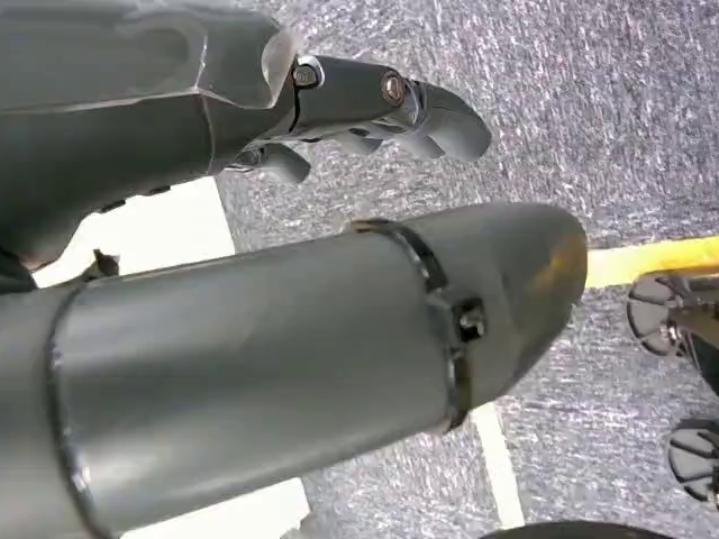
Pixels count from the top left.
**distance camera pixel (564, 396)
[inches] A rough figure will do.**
The depth is 24 in.

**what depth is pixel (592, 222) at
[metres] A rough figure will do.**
I'd say 0.54 m.

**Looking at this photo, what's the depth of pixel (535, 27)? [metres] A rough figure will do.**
Approximately 0.54 m.

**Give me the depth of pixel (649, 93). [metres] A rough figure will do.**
Roughly 0.48 m from the viewpoint.

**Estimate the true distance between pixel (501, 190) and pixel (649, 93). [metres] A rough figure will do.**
Around 0.18 m, point to point.

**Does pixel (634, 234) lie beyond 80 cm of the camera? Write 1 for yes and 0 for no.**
0

